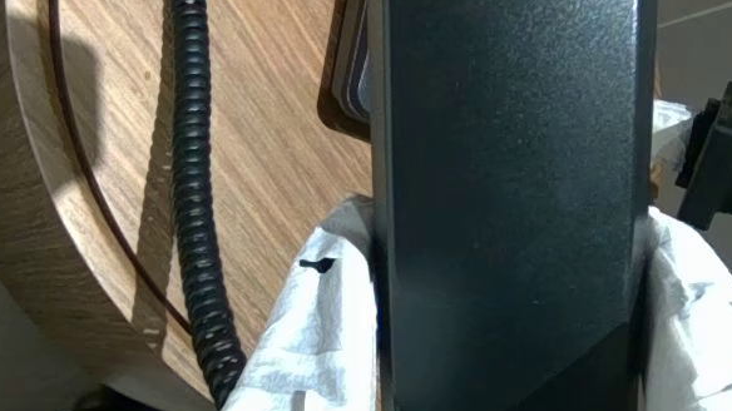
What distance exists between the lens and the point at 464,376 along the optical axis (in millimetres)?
125

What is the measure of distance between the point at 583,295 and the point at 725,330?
0.079 feet

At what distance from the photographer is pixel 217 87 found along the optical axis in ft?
1.20

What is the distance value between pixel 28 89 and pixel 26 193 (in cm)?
3.9

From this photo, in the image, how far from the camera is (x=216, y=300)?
322 millimetres

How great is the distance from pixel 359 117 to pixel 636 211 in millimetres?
273

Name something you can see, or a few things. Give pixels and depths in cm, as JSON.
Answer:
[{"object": "phone handset", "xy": [509, 119], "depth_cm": 11.8}]

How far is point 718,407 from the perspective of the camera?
89 millimetres

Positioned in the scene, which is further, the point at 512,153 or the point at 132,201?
the point at 132,201

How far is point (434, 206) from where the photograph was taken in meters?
0.12

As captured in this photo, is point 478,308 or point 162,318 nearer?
point 478,308

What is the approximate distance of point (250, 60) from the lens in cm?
37.8

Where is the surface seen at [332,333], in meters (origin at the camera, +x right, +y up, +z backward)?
(-0.004, -0.017, -0.106)

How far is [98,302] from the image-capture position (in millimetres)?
319

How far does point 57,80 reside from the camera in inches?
12.75

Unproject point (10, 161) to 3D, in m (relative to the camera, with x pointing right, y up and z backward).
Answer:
(-0.133, 0.016, -0.321)

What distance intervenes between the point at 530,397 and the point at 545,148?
39 millimetres
